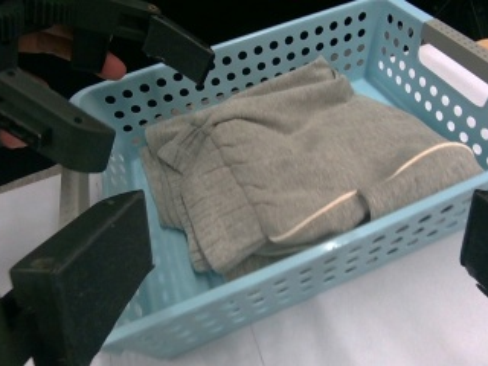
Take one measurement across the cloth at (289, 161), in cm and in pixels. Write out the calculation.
Real span ≈ 22.2 cm
Edges: (158, 214), (407, 114)
Span in pixels = √((407 - 158)² + (214 - 114)²) = 268 px
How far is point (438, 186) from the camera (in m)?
0.173
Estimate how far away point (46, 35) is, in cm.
19.4
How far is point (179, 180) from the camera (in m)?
0.274
